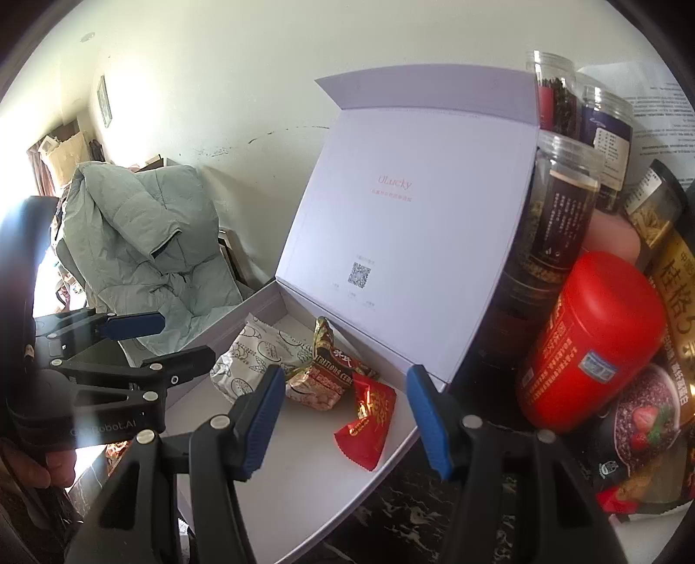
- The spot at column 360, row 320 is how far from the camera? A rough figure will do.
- 24 centimeters.
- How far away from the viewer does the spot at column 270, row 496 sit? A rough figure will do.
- Estimated at 18 centimeters.
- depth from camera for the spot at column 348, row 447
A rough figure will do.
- 19 centimeters, roughly.
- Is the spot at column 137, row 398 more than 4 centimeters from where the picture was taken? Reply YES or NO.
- YES
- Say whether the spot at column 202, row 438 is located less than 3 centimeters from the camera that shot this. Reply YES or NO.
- NO
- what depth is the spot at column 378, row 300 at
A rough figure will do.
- Estimated at 22 centimeters.
